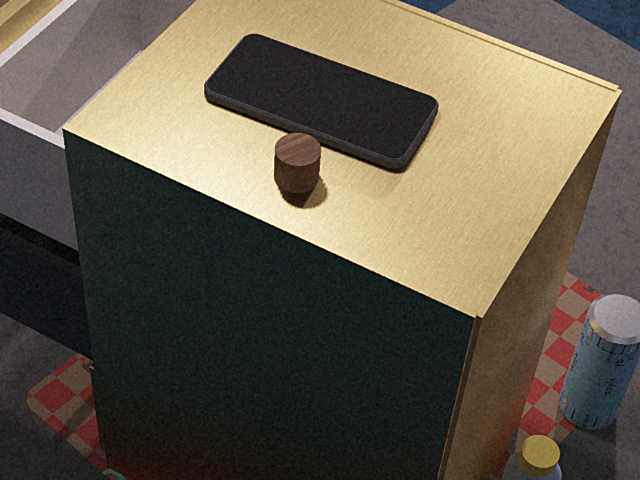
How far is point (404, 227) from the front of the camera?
2.474 feet

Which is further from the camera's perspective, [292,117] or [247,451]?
[247,451]

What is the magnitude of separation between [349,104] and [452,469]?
0.256m

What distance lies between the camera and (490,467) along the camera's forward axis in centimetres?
107.5

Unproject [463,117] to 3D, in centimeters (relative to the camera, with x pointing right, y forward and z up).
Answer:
(9.2, 82.0, 7.8)

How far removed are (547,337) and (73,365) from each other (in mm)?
441

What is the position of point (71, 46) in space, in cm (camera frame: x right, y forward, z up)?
(-18.3, 94.3, 14.2)

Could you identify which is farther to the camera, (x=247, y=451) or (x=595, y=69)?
(x=595, y=69)

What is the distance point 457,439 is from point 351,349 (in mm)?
97

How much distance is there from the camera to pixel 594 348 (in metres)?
1.062

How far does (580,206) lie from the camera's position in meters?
0.898

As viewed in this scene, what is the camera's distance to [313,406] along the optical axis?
858 mm

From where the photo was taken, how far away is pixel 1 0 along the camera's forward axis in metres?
2.074

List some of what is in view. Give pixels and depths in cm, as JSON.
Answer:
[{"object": "phone", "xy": [322, 99], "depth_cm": 81.2}, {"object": "can", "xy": [602, 362], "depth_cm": 106.7}]

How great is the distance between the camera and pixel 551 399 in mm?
1162

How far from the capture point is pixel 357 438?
857 mm

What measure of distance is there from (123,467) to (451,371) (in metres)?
0.417

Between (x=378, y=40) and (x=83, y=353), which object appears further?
(x=83, y=353)
